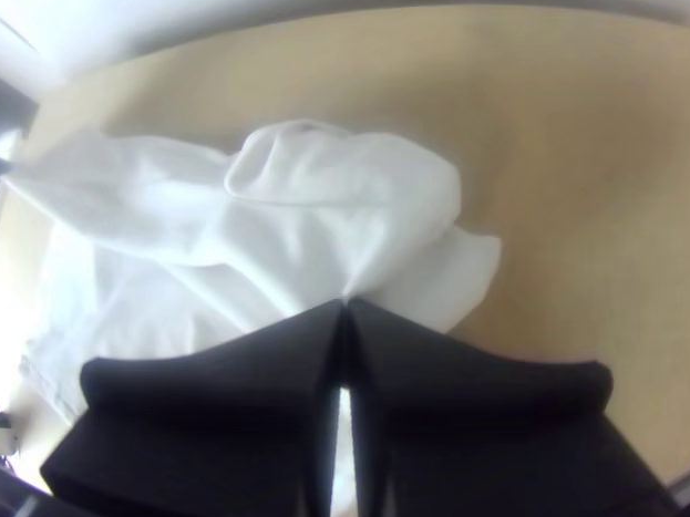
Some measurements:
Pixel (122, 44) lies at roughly 73.9 cm from the camera.
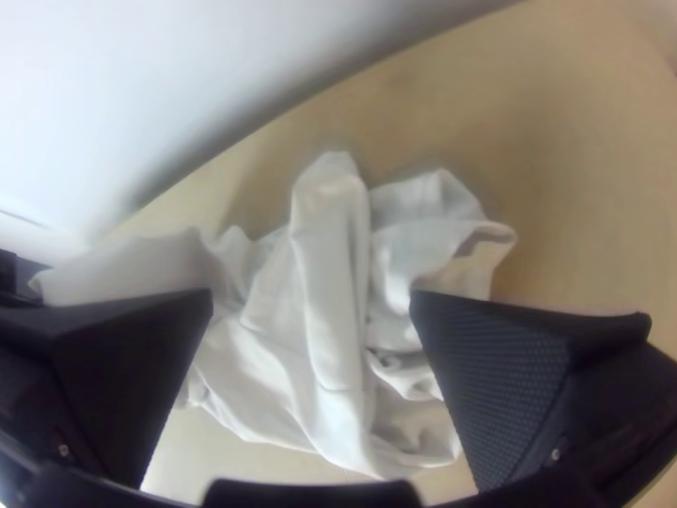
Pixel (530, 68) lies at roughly 23.7 cm from the camera.
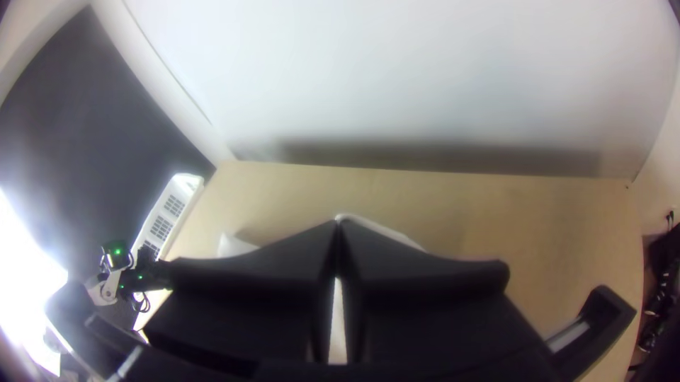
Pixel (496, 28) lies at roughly 34.2 cm from the camera.
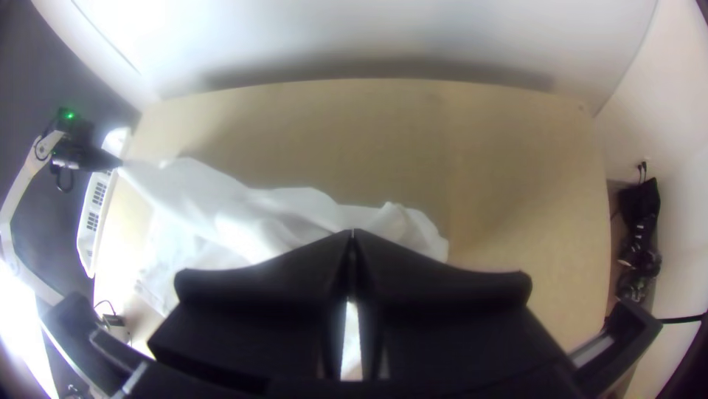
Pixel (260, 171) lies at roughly 40.3 cm from the camera.
